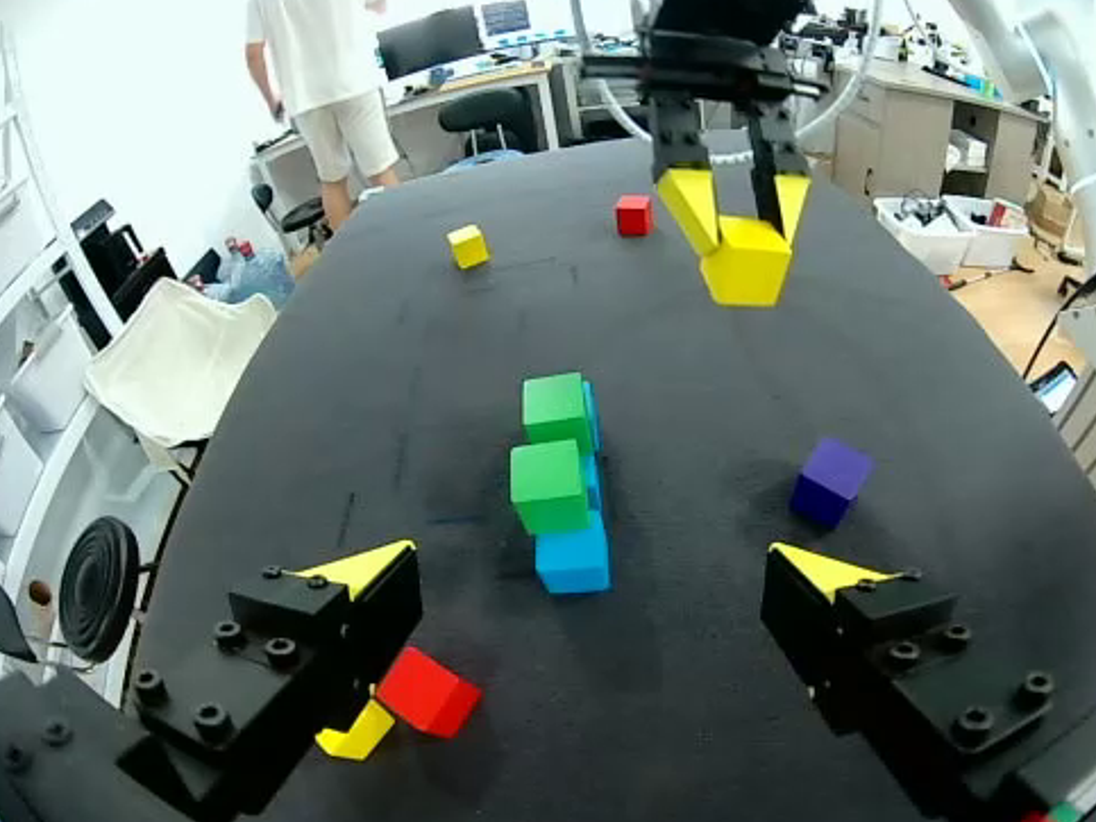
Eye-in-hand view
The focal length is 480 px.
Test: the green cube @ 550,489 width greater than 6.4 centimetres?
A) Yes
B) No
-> B
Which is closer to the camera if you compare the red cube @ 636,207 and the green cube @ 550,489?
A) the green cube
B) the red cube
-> A
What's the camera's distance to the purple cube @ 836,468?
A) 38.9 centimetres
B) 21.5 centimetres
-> B
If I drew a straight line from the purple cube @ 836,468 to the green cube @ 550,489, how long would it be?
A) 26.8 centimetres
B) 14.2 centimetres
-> B
